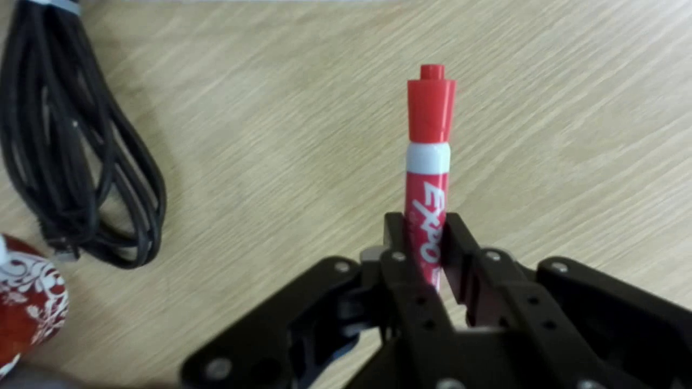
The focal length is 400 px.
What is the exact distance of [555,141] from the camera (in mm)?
256

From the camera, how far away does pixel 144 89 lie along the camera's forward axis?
0.753 ft

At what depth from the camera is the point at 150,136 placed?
23.7 centimetres

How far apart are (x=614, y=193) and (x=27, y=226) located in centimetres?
38.1

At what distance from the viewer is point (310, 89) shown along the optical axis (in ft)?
0.776

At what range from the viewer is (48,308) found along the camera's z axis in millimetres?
244

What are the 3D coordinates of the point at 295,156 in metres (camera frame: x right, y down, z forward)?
(-0.033, -0.024, 0.248)

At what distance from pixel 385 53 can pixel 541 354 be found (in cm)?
19.4

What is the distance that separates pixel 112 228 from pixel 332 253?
0.139 metres

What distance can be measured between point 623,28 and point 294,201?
0.226 metres

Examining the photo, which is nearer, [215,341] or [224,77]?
[215,341]

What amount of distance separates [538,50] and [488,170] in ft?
0.255

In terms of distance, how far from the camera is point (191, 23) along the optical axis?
0.727 feet

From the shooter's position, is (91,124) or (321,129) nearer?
(91,124)

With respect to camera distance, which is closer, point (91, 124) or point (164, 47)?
point (91, 124)

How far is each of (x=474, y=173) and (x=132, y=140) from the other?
20.3 cm

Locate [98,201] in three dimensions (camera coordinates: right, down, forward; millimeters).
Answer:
(-125, 3, 198)

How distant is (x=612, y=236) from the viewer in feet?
0.914

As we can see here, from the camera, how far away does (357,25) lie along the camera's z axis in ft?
0.747

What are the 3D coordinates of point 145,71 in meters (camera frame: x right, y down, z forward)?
(-0.116, -0.071, 0.227)

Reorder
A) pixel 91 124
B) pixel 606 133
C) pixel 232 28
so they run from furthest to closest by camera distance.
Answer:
1. pixel 606 133
2. pixel 232 28
3. pixel 91 124

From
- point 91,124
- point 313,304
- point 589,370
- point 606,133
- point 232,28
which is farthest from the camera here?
point 606,133

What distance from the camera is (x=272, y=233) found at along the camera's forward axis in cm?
26.1
